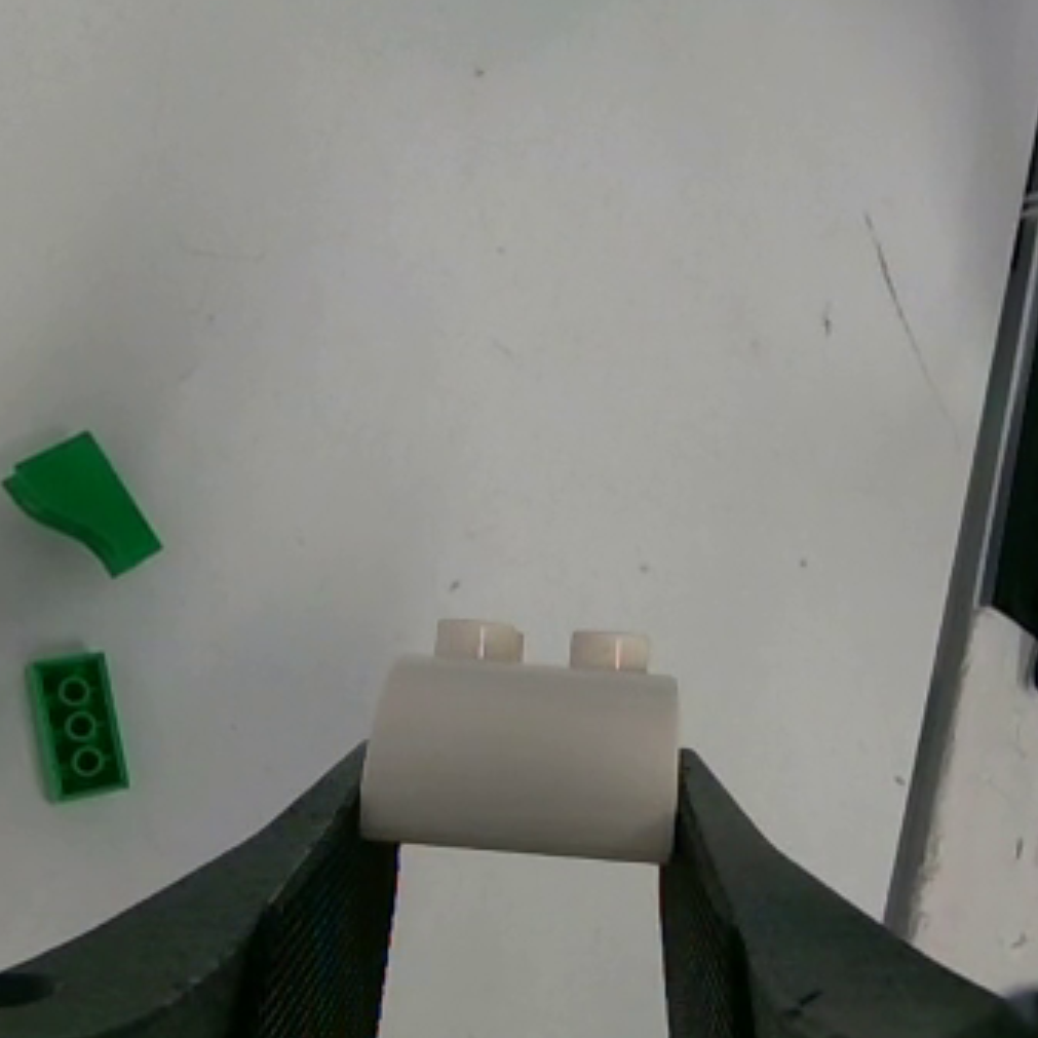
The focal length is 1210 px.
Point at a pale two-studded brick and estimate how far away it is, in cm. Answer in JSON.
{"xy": [519, 756], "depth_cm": 12.2}
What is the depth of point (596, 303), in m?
0.39
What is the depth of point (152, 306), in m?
0.30
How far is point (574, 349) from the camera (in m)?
0.38
